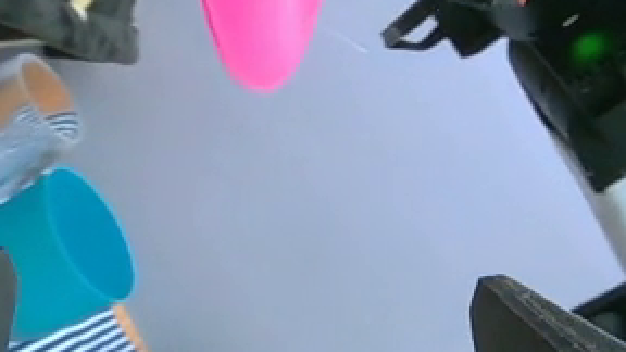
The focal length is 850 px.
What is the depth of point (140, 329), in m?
0.919
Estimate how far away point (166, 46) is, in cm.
90.6
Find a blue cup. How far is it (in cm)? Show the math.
Pixel: (79, 227)
Endpoints: (7, 200), (84, 318)
Size in the image = sqrt((84 - 7)^2 + (318 - 200)^2) = 141 px
True size: about 7.5 cm
Depth = focal length * true size / size in the image = 850 * 7.5 / 141 = 45.2 cm
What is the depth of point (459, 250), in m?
0.846
